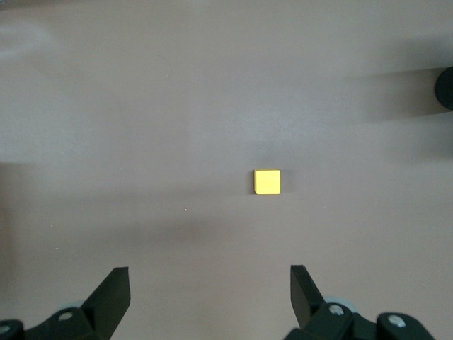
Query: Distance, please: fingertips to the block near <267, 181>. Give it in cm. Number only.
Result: 41.0
